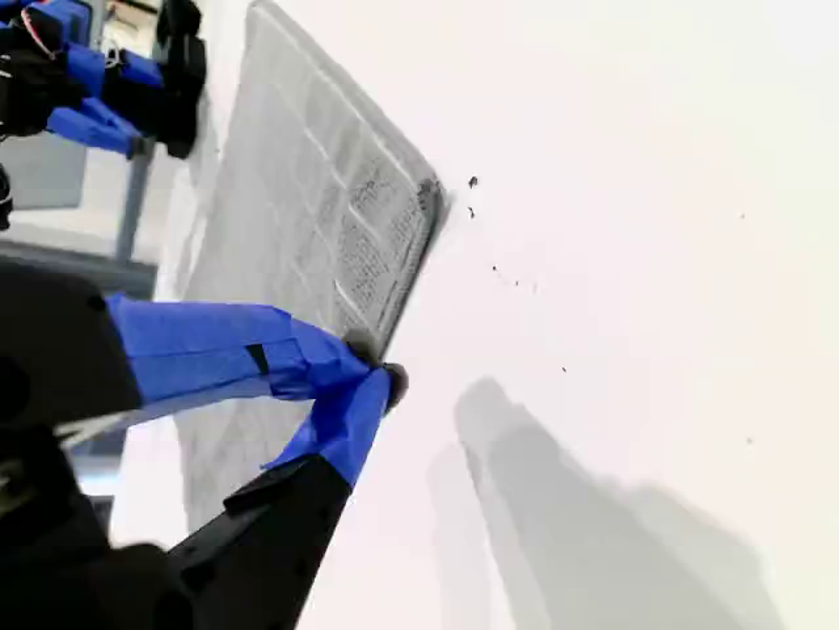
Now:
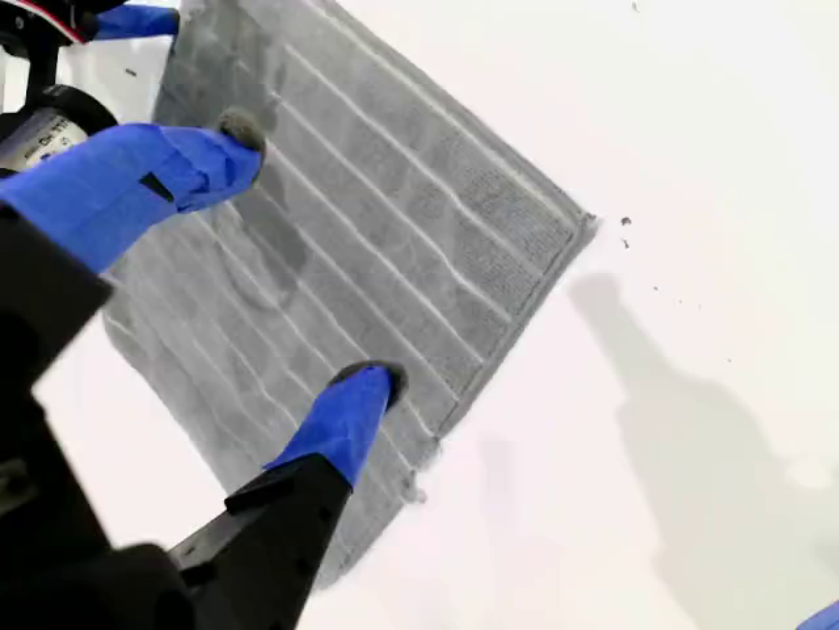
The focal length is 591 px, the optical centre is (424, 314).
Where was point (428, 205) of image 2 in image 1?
[331, 210]
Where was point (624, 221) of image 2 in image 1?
[472, 182]
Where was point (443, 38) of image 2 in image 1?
[355, 28]
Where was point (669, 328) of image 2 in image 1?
[505, 326]
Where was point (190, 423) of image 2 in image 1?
[186, 479]
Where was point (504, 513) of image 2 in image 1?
[346, 614]
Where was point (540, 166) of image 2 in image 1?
[410, 137]
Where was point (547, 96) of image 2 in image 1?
[419, 54]
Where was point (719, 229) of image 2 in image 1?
[559, 165]
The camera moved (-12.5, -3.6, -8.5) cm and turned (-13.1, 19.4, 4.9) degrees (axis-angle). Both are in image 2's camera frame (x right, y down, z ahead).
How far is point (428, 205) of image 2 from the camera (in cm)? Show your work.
In image 1: (331, 210)
Lens distortion: small
With the camera's turn undone = (331, 210) rotated by (13.1, -19.4, -4.9) degrees = (70, 57)
Parallax in x = 70 - 428 = -358 px
Pixels from centre = 70 - 424 = -354 px
Depth = (focal length × move right - pixels from centre × move ahead) / parallax = (591 × (-12.5) - (-354) × (-8.5)) / (-358) = (-7387.5 - 3009) / (-358) = -10396.5 / (-358) = 29.0 cm
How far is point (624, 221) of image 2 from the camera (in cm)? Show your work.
In image 1: (472, 182)
Lens distortion: small
With the camera's turn undone = (472, 182) rotated by (13.1, -19.4, -4.9) degrees = (243, 26)
Parallax in x = 243 - 624 = -381 px
Pixels from centre = 243 - 424 = -181 px
Depth = (focal length × move right - pixels from centre × move ahead) / parallax = (591 × (-12.5) - (-181) × (-8.5)) / (-381) = (-7387.5 - 1538.5) / (-381) = -8926 / (-381) = 23.4 cm
